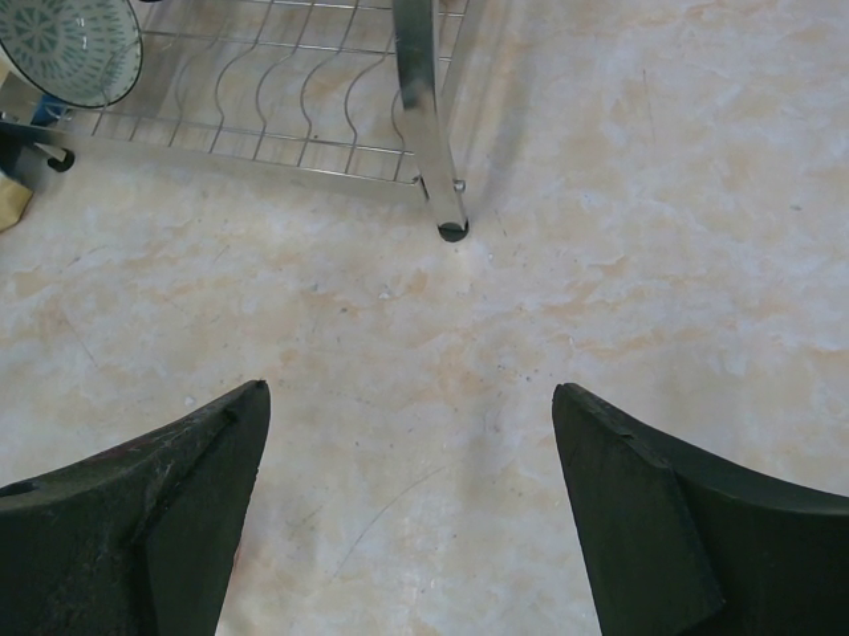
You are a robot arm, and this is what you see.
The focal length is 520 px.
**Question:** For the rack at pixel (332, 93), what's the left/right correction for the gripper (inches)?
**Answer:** 2.9in to the left

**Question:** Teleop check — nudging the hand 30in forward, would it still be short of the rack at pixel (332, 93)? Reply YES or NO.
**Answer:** NO

